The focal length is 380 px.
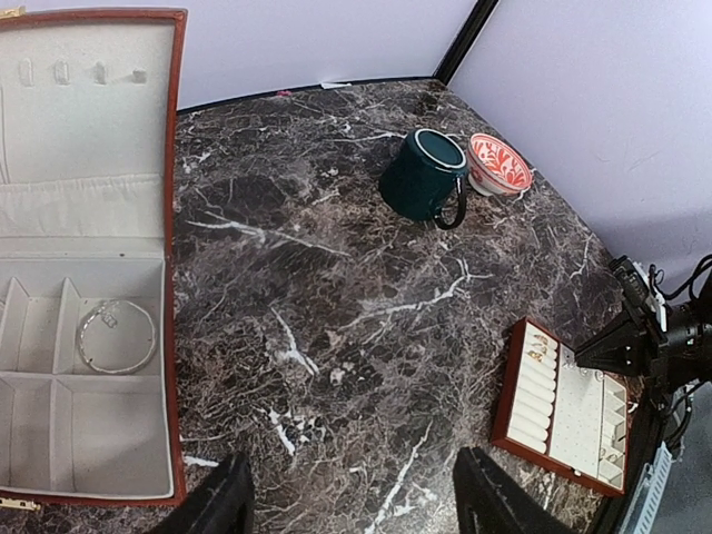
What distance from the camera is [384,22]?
57.3cm

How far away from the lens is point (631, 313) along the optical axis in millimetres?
329

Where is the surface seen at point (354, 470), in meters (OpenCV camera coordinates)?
(0.006, 0.163, 0.281)

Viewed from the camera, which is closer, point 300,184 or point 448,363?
point 448,363

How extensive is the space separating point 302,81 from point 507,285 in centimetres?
44.9

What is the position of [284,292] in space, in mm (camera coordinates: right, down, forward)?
(-58, 22, 351)

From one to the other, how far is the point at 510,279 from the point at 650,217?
0.43 m

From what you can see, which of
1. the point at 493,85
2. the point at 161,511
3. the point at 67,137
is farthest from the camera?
the point at 493,85

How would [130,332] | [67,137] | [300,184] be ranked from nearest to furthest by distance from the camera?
[67,137] → [130,332] → [300,184]

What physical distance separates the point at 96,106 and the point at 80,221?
0.295 ft

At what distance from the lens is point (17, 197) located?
20.0 cm

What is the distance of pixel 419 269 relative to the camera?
0.42 m

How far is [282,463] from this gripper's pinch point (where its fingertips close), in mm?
205

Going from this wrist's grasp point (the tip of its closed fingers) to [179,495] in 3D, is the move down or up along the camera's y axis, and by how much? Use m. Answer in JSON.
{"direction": "down", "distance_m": 0.080}

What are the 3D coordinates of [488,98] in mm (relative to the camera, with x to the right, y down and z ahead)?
(329, -393, 781)

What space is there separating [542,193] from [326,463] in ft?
1.99

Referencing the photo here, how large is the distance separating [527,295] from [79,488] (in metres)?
0.53

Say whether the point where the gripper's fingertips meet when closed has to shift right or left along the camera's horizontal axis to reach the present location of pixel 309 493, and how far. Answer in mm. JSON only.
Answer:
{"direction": "left", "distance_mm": 31}

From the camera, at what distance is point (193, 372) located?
0.28 metres

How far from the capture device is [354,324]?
357 mm

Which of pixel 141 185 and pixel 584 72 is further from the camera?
pixel 584 72

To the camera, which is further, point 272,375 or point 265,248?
point 265,248

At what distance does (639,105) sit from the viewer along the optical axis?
1.750 feet

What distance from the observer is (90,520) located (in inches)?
7.42

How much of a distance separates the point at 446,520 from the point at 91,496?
0.908 feet

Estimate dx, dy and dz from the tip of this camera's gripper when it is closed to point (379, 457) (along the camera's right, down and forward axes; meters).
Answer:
(0.025, 0.104, 0.201)

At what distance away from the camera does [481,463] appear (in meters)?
0.08
